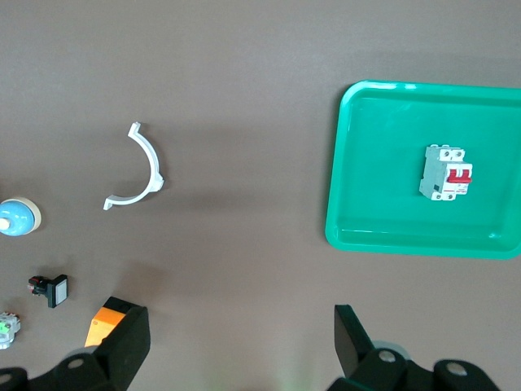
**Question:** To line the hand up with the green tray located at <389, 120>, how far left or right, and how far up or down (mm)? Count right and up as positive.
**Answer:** 207, 139

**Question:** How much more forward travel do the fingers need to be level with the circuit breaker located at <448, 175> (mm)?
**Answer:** 275

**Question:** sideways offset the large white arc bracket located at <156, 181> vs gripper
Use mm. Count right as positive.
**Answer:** -152

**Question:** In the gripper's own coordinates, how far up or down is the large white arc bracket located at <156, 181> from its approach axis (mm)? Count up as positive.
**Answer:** 45

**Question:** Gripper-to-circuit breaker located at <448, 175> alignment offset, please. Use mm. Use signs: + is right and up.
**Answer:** 270, 57

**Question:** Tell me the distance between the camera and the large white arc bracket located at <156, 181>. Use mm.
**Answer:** 496

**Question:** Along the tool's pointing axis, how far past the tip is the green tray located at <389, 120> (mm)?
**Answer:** 330

